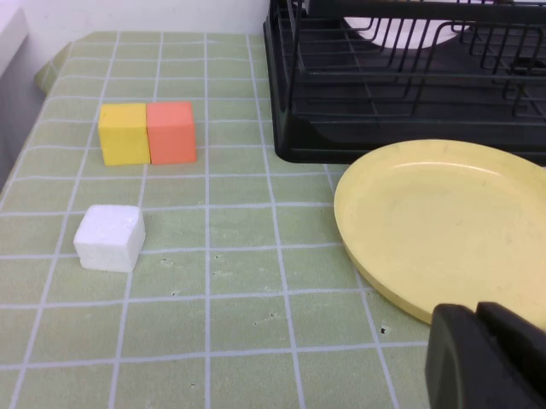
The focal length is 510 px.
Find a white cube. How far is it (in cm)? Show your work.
Position in the image: (110, 237)
Opposite edges: (75, 234), (143, 240)
Size in the image = √((143 - 75)² + (240 - 234)²) = 68 px
Actual size ≈ 4.2 cm
Depth = focal length × actual size / size in the image = 510 × 4.2 / 68 = 31.5 cm
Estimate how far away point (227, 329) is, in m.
0.304
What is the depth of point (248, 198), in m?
0.395
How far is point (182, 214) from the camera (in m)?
0.378
